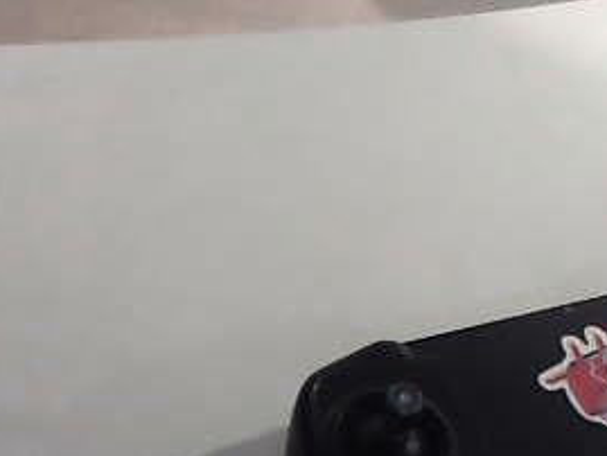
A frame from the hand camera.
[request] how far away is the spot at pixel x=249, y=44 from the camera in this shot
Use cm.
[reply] 41.8 centimeters
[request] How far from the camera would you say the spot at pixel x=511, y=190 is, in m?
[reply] 0.385 meters
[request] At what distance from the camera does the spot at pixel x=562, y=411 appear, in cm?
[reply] 28.4 centimeters
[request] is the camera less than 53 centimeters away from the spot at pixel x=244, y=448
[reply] yes
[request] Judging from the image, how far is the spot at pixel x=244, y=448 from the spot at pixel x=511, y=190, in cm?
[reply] 15.2 centimeters
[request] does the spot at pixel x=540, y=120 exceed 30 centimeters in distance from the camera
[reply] yes
